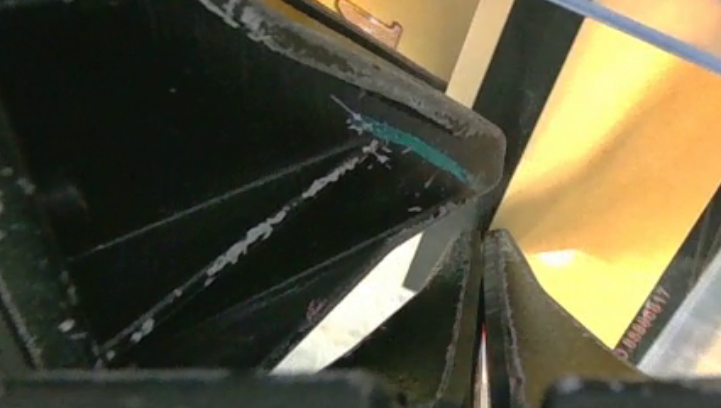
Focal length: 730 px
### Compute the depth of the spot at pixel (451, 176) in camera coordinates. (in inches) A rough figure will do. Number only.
5

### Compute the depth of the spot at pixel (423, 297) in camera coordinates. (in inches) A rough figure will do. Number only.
4

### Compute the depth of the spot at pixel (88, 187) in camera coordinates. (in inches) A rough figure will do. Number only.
3

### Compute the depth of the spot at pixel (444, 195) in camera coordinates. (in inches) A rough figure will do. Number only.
5

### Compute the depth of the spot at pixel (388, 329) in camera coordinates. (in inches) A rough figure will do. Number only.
4

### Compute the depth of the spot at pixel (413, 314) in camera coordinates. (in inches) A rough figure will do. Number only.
4

